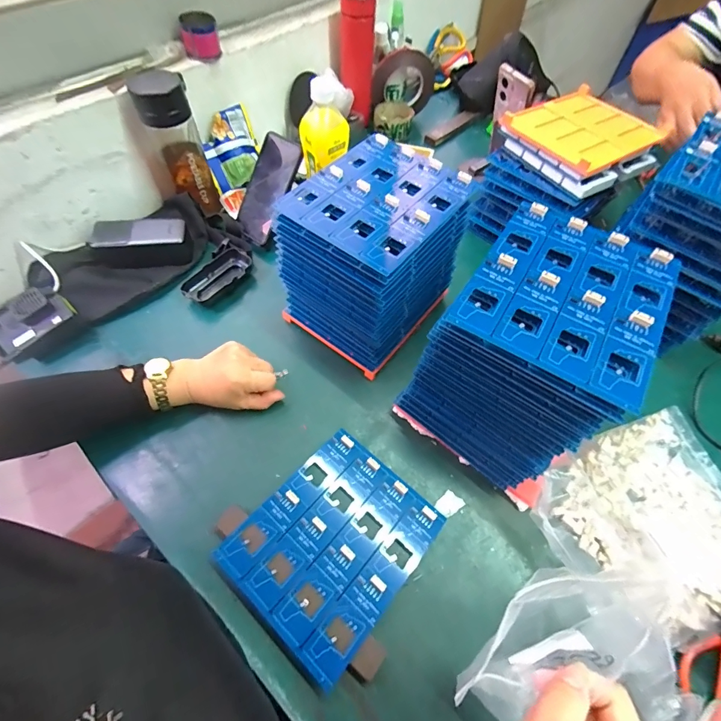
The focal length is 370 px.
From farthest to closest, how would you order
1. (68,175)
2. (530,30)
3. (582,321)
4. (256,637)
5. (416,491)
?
(530,30) > (68,175) > (416,491) > (256,637) > (582,321)

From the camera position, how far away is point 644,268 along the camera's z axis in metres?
0.358

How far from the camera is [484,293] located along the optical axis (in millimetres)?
341

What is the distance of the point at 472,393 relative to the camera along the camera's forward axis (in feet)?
1.248

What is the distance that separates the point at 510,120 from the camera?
1.885 feet

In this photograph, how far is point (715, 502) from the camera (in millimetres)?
426

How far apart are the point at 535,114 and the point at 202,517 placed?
2.454ft

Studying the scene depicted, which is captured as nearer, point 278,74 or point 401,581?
point 401,581

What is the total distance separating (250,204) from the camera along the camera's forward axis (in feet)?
2.099

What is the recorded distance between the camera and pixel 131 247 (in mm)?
571

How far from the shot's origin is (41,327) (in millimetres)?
500

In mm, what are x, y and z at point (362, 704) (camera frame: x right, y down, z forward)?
(1, 317, 346)

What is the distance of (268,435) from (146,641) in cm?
25.5

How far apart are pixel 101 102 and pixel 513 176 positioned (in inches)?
24.04

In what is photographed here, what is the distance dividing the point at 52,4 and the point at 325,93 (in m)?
0.356

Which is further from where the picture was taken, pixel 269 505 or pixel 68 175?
pixel 68 175

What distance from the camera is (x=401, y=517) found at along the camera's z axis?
41.4 centimetres

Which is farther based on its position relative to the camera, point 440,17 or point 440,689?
point 440,17

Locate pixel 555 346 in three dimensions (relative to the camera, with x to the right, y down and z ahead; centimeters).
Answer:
(16.1, -1.2, 30.8)

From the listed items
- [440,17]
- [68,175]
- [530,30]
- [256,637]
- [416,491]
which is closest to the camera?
[256,637]

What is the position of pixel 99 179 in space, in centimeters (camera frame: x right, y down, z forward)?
(-40.4, -28.0, 57.9)

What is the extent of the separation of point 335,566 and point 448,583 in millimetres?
119

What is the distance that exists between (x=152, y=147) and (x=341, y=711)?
0.750m
